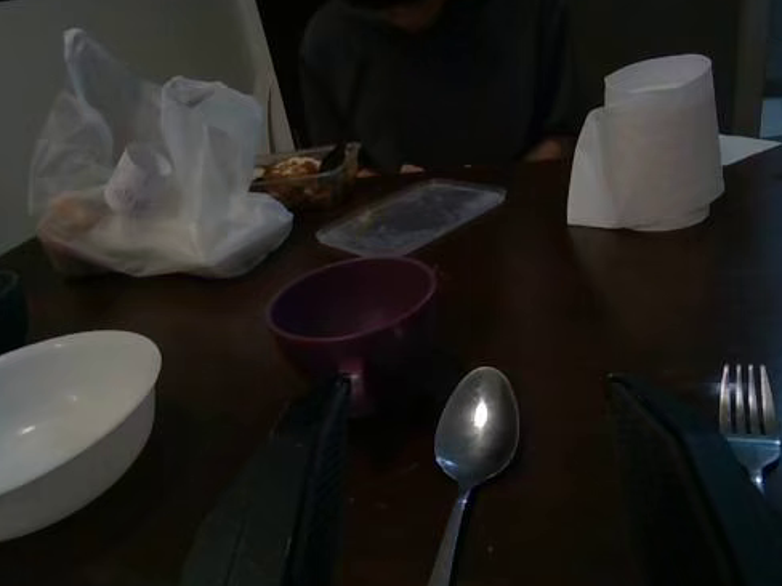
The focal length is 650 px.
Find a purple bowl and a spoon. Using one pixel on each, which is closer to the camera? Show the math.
Purple bowl: pixel (354, 319), depth ≈ 39.9 cm
Spoon: pixel (476, 434), depth ≈ 30.2 cm
Comparison: 30.2 < 39.9
Closer: spoon
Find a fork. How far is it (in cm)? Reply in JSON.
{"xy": [750, 431], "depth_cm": 29.6}
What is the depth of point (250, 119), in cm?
60.3
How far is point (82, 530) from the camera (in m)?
0.323
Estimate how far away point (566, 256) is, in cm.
49.4
